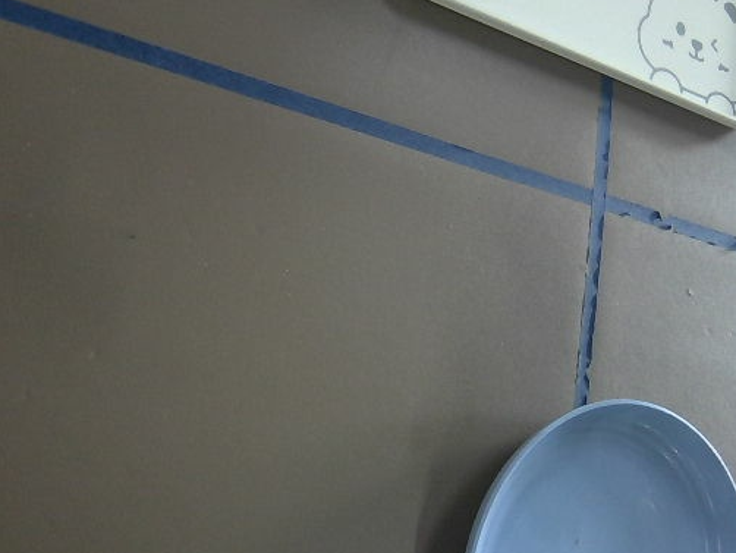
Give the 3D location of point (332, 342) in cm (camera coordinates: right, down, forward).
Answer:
(-1.7, 3.2, 32.9)

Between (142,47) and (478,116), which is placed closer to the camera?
(142,47)

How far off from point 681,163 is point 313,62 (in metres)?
0.251

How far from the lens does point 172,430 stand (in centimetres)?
29.3

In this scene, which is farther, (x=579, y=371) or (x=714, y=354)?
(x=714, y=354)

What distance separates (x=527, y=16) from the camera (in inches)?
15.73

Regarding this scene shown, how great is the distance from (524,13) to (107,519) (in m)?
0.341

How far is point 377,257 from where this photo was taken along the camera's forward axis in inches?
13.56

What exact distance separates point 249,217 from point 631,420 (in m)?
0.234

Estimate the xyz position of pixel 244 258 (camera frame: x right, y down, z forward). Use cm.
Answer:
(-5.7, -0.8, 31.6)

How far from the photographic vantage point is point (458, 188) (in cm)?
36.9

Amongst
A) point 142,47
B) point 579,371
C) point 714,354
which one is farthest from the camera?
point 714,354

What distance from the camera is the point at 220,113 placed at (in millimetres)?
320

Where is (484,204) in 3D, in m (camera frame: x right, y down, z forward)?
(0.064, -0.039, 0.375)

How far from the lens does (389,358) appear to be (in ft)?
1.115

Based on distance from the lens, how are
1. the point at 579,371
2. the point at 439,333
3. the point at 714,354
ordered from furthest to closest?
the point at 714,354, the point at 579,371, the point at 439,333

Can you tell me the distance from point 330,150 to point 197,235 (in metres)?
0.080

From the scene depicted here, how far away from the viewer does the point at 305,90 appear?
1.113ft

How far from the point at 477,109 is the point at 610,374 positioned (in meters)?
0.171

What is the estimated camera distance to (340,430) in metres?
0.325

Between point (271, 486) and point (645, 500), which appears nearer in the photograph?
point (271, 486)

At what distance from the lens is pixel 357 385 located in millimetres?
331

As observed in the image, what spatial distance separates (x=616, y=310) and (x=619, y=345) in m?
0.021
